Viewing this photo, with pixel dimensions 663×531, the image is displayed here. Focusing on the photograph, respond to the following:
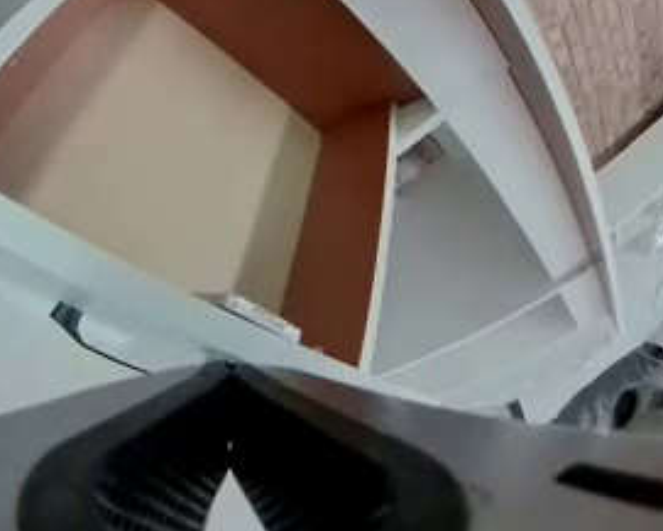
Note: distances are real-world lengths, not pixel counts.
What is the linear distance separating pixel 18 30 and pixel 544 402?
9.149ft

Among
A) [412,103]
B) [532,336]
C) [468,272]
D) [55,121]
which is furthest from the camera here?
[532,336]

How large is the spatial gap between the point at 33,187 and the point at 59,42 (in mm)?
103

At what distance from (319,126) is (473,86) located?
177mm

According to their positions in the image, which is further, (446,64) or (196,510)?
(446,64)

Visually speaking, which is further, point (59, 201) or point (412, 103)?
point (412, 103)

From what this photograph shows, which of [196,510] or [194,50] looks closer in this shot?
[196,510]

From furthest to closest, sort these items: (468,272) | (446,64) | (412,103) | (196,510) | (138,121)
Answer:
1. (468,272)
2. (412,103)
3. (446,64)
4. (138,121)
5. (196,510)

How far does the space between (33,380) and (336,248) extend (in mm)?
557

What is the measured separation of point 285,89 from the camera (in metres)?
0.370

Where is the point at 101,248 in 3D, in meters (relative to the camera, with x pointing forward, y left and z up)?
(0.226, 0.158, 0.006)

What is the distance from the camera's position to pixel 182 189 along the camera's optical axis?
0.918 ft

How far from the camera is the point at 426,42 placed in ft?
0.912

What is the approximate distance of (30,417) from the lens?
6.3cm

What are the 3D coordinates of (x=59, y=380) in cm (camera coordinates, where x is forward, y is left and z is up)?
(53.1, 44.6, -22.4)

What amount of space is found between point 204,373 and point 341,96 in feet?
1.126

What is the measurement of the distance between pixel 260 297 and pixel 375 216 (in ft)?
0.405

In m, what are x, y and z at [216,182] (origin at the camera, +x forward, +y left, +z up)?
(0.307, 0.099, 0.072)

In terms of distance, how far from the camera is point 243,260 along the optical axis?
0.322 m

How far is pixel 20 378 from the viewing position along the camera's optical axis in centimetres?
47.8

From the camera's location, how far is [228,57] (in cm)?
33.1

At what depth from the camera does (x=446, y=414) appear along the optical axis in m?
0.085

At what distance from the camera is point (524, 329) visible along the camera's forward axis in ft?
3.364
